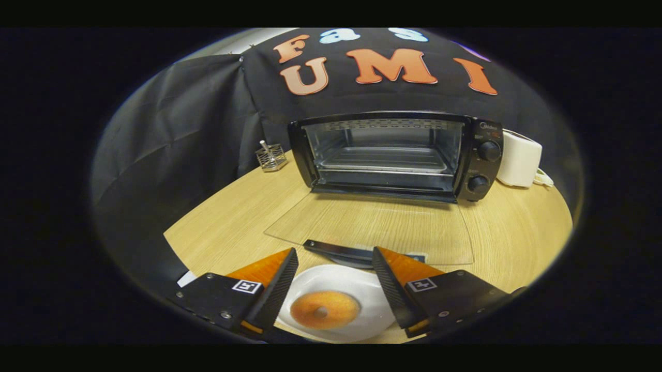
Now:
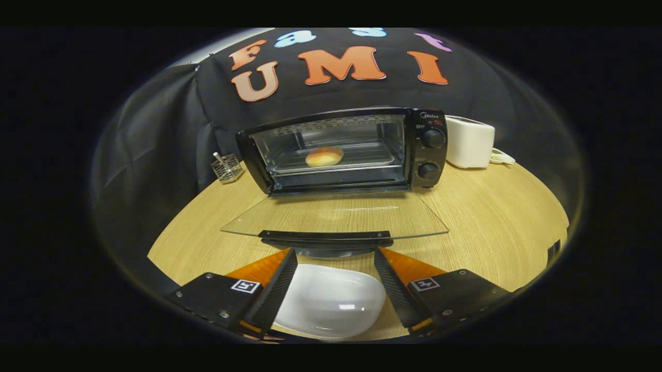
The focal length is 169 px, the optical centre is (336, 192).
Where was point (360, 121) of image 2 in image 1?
[415, 123]
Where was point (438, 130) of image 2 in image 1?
[495, 143]
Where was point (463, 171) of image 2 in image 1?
[507, 188]
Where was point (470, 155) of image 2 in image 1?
[518, 173]
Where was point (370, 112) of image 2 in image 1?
[427, 116]
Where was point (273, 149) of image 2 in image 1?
[323, 143]
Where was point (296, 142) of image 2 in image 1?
[345, 139]
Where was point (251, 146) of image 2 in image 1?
[302, 138]
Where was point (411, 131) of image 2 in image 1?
[469, 141]
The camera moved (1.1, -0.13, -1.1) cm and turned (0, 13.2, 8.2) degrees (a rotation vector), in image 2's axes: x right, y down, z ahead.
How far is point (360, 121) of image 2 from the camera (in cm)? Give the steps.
Match in image 1: (415, 123)
Lens distortion: too large to triangulate
Depth ≈ 25.2 cm
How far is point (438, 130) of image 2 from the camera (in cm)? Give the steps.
Match in image 1: (495, 143)
Lens distortion: too large to triangulate
Depth ≈ 20.7 cm
